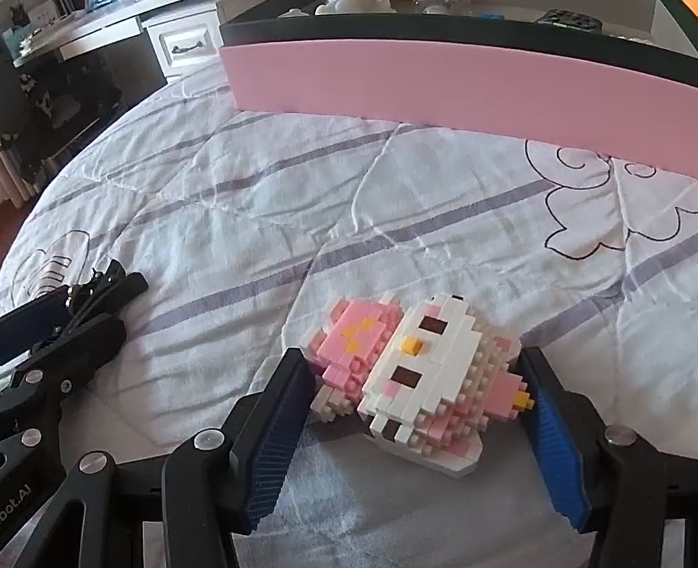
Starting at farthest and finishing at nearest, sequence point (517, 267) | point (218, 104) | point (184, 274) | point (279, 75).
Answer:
point (218, 104), point (279, 75), point (184, 274), point (517, 267)

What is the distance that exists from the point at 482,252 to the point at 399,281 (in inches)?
1.21

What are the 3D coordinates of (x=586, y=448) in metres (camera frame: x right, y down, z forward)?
(0.044, 0.032, 0.066)

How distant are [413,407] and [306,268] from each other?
2.98 inches

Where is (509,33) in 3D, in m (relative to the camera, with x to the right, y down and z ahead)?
(0.065, -0.105, 0.144)

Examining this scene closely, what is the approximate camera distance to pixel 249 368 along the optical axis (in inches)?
5.02

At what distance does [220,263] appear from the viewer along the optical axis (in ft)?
0.521

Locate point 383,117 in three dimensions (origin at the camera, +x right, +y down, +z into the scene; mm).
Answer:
(16, -86, 206)

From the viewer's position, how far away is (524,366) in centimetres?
9.8

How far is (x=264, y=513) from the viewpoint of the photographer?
0.246 feet

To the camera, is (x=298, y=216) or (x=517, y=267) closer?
(x=517, y=267)

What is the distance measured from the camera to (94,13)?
4.023 ft

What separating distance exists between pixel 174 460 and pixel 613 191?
0.177m

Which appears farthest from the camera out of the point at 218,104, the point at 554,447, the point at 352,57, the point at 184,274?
the point at 218,104

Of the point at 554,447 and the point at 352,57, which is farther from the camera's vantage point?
the point at 352,57

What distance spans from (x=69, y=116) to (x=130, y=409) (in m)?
1.785

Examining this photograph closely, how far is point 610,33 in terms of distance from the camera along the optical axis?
0.835 feet

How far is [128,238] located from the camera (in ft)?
0.595

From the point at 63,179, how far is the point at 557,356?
310mm

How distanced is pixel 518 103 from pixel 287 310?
0.134 meters

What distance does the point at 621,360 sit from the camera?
103 mm

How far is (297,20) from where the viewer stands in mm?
184

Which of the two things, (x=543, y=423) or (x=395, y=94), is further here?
(x=395, y=94)
